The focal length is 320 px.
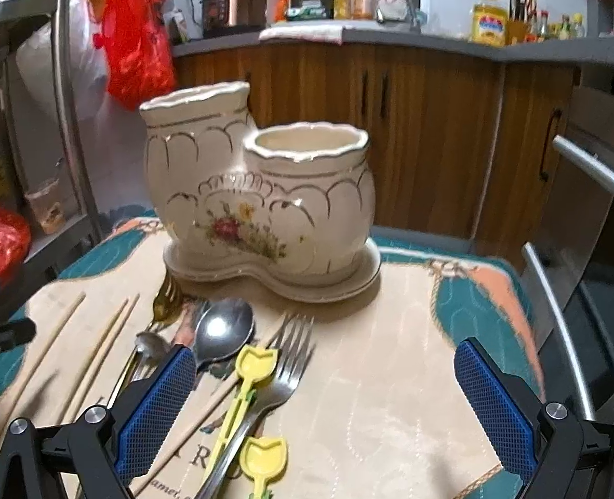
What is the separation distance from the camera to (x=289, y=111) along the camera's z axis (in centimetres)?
102.4

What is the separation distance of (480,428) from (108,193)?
3.723ft

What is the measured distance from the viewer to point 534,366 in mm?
174

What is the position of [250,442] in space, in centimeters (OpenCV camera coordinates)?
(-3.1, 10.0, 14.4)

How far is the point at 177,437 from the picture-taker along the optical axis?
5.78 inches

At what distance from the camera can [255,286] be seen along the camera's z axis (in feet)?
0.833

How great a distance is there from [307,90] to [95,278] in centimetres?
91.3

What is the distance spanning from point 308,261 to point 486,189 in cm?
97.8

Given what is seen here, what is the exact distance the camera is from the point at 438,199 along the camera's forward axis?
1.042 meters

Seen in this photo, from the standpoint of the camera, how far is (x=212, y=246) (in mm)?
229

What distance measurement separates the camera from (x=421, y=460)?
13.2 centimetres

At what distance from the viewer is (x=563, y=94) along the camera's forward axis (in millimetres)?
395

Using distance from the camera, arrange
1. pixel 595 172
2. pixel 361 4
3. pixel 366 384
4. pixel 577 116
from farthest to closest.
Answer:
pixel 361 4, pixel 577 116, pixel 595 172, pixel 366 384

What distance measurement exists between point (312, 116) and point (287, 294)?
3.036 feet

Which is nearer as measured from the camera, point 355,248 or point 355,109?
point 355,248

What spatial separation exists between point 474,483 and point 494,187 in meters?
0.943

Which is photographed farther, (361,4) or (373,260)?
(361,4)

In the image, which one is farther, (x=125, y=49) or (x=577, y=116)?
(x=125, y=49)

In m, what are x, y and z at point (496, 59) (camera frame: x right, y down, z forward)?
(0.554, -0.573, 0.706)

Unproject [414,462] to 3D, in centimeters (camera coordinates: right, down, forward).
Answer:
(5.4, 10.9, 13.1)

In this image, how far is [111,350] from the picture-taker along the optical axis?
7.84 inches

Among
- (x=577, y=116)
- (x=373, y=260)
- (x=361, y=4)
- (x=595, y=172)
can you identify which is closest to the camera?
(x=373, y=260)

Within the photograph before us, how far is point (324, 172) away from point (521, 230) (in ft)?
2.101
